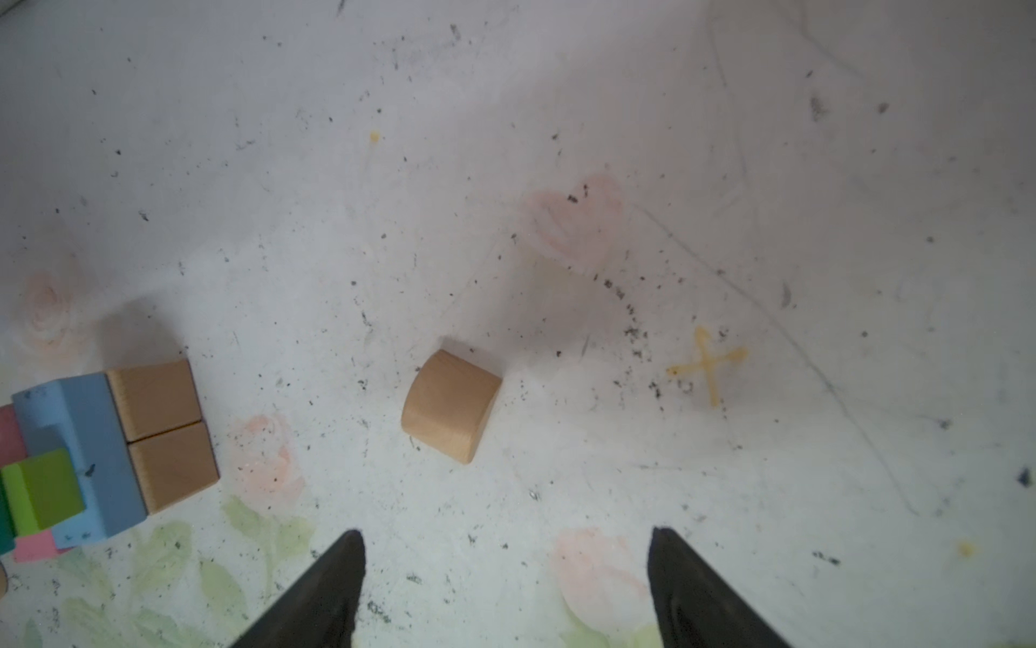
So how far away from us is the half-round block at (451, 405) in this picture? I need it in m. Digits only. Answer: 0.13
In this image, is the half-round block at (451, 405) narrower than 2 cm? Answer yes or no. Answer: No
